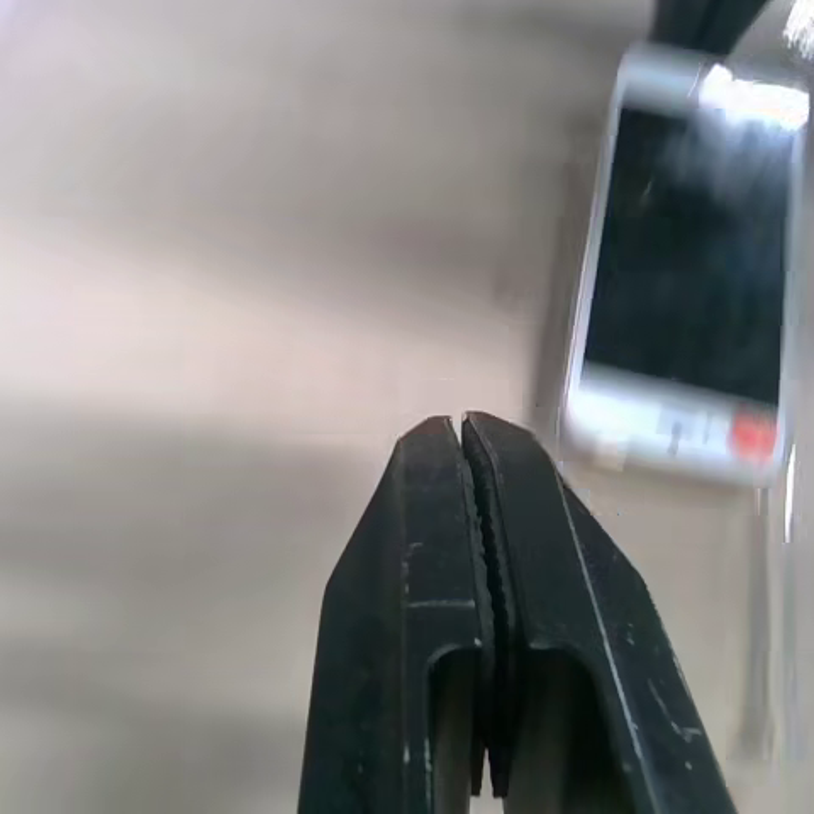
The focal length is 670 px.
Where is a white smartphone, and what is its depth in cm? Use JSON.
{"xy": [677, 372], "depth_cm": 16.2}
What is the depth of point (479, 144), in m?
0.185
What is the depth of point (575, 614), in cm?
6.0
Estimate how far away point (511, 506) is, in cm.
7.0
